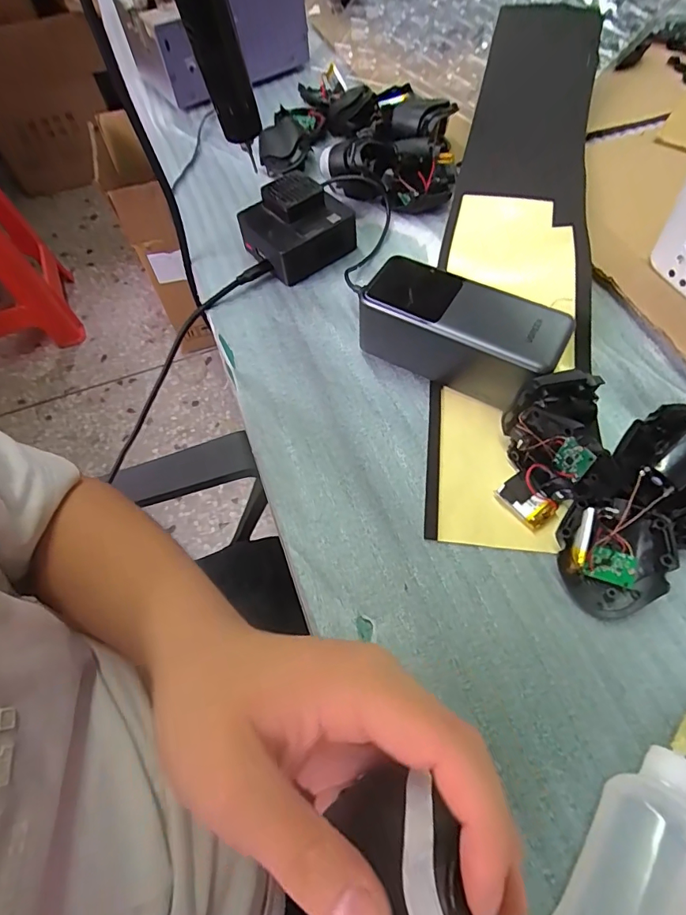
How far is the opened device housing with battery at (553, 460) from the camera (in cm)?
26.0
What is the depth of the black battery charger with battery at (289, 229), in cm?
38.7
